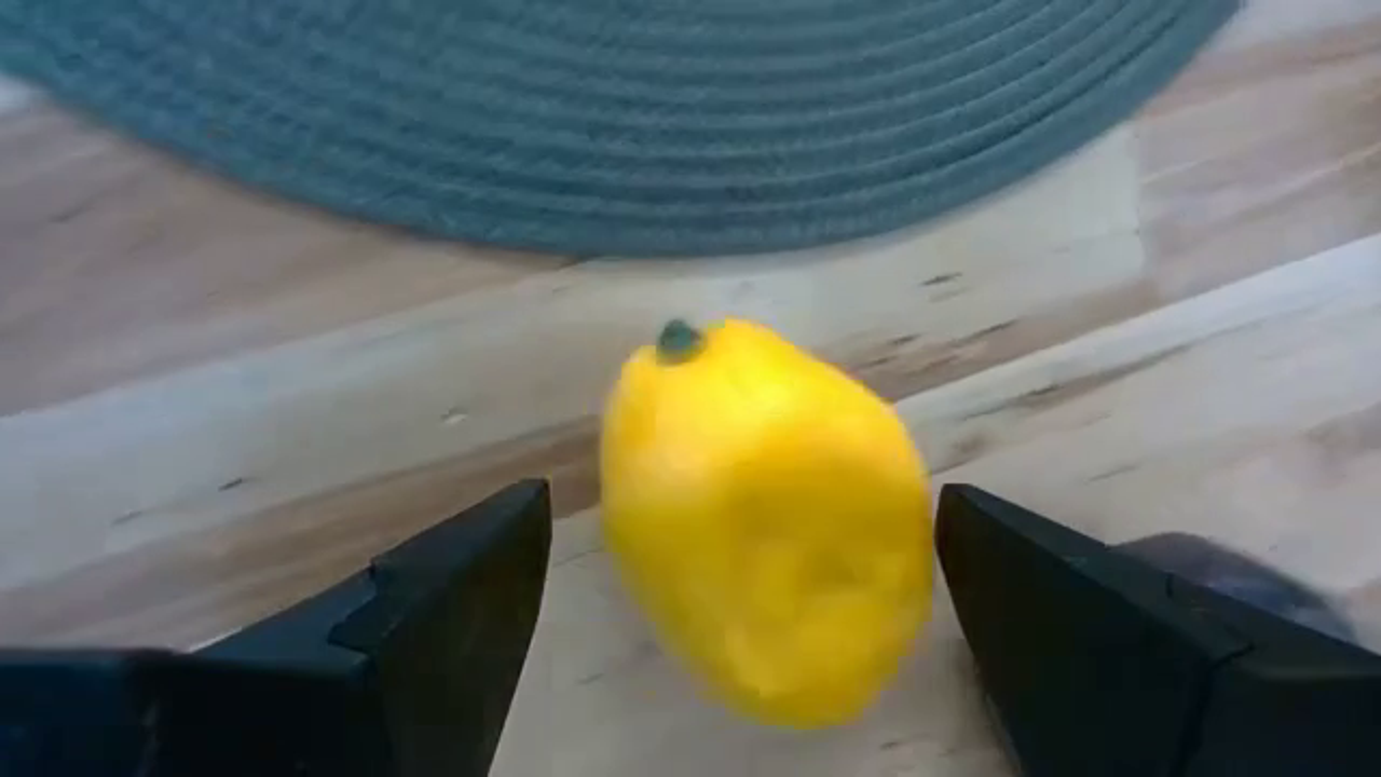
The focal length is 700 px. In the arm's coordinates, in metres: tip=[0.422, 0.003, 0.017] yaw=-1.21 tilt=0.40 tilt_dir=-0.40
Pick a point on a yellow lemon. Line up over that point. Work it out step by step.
Yellow lemon: pixel (769, 519)
Going straight down, the gripper lands at: (760, 516)
Offset right in the picture ≈ -0.002 m
Offset up in the picture ≈ 0.001 m
Picture right, in the arm's axes = (cos(yaw), sin(yaw)) = (cos(-1.21), sin(-1.21)) = (0.353, -0.936)
Picture up, in the arm's axes = (-sin(yaw), cos(yaw)) = (0.936, 0.353)
Move = offset right * picture right + offset up * picture up = -0.002 * (0.353, -0.936) + 0.001 * (0.936, 0.353) = (0.000, 0.002) m
Target = tip + move = (0.422, 0.003) + (0.000, 0.002) = (0.422, 0.005) m
Distance to move = sqrt(0.000^2 + 0.002^2) = 0.002 m
Lined up before the move (within 0.02 m)? 0.002 < 0.02, so yes
